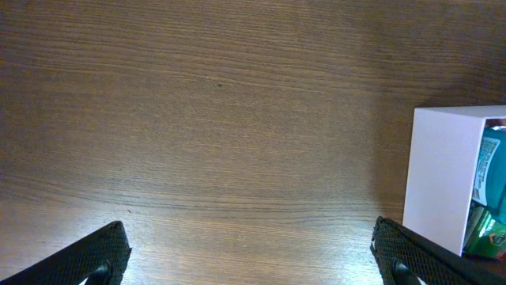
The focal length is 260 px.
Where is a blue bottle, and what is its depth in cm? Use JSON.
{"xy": [489, 191], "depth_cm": 21.2}
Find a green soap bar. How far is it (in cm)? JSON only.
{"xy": [485, 230], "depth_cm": 29.5}
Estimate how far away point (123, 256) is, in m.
0.093
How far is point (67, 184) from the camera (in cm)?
32.6
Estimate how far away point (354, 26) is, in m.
0.279
